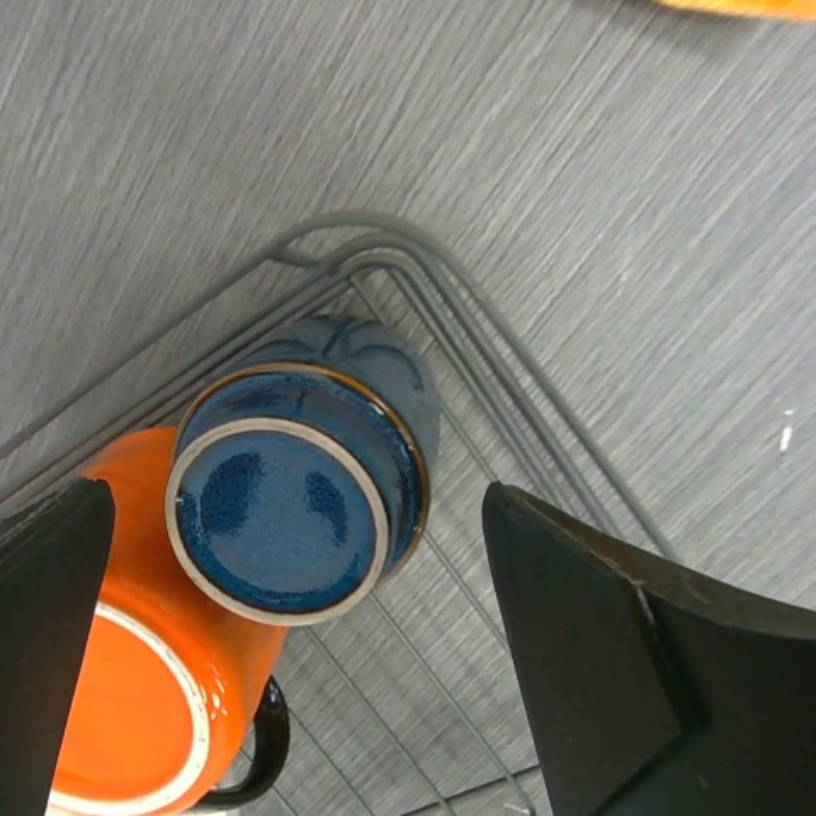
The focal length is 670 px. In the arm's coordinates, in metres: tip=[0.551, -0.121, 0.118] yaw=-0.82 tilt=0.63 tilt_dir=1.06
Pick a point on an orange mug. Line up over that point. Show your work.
Orange mug: pixel (175, 684)
Going straight down, the gripper lands at: (296, 493)
Offset right in the image ~ -0.028 m
Offset up in the image ~ -0.048 m
Image right, in the arm's axes = (cos(yaw), sin(yaw)) = (cos(-0.82), sin(-0.82)) = (0.682, -0.731)
Image up, in the arm's axes = (-sin(yaw), cos(yaw)) = (0.731, 0.682)
Move = offset right * image right + offset up * image up = -0.028 * (0.682, -0.731) + (-0.048) * (0.731, 0.682) = (-0.054, -0.012) m
New position = tip + move = (0.551, -0.121) + (-0.054, -0.012) = (0.497, -0.133) m
Distance to move = sqrt((-0.054)**2 + (-0.012)**2) = 0.055 m
Lined up already (within 0.02 m)? 0.055 >= 0.02, so no
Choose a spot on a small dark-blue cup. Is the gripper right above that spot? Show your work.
Small dark-blue cup: pixel (306, 451)
Going straight down, the gripper lands at: (296, 493)
Offset right in the image ~ 0.004 m
Offset up in the image ~ 0.013 m
Image right, in the arm's axes = (cos(yaw), sin(yaw)) = (cos(-0.82), sin(-0.82)) = (0.682, -0.731)
Image up, in the arm's axes = (-sin(yaw), cos(yaw)) = (0.731, 0.682)
Move = offset right * image right + offset up * image up = 0.004 * (0.682, -0.731) + 0.013 * (0.731, 0.682) = (0.012, 0.006) m
New position = tip + move = (0.551, -0.121) + (0.012, 0.006) = (0.563, -0.115) m
Distance to move = sqrt(0.012**2 + 0.006**2) = 0.013 m
Lined up (within 0.02 m)? 0.013 < 0.02, so yes
